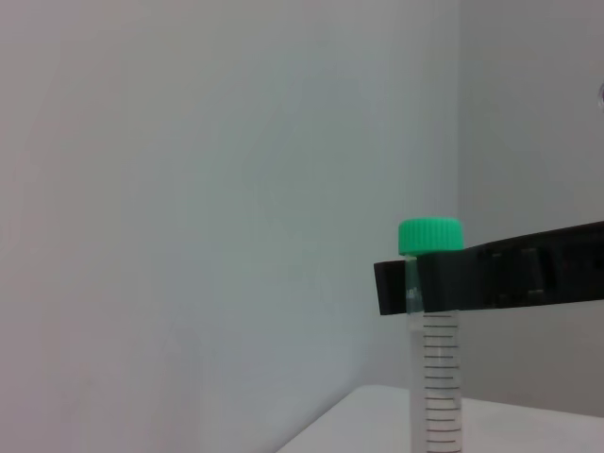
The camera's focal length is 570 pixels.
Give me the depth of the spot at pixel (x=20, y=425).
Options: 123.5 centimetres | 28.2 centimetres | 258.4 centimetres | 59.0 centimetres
28.2 centimetres

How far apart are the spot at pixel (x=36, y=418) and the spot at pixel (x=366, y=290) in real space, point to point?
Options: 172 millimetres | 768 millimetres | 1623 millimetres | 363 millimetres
363 millimetres

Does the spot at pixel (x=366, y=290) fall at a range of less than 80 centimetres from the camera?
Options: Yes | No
Yes

